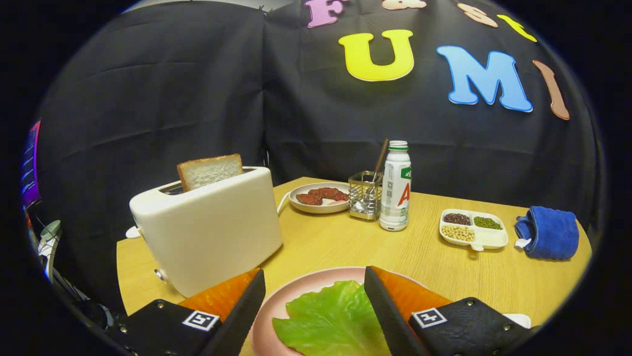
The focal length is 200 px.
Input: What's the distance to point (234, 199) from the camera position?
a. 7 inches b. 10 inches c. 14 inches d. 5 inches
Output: b
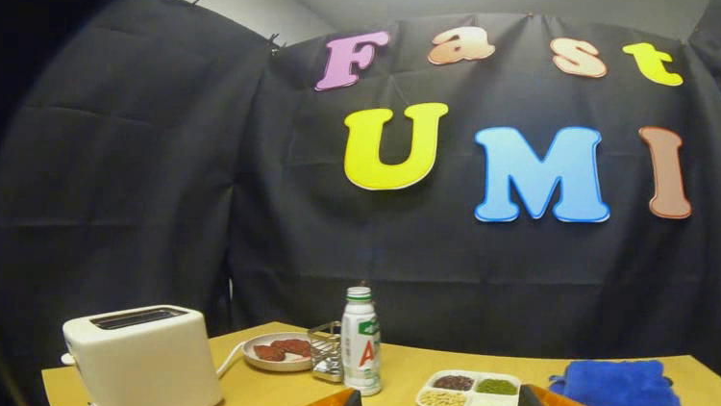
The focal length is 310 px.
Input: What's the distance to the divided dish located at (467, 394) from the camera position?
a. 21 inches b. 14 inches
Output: b
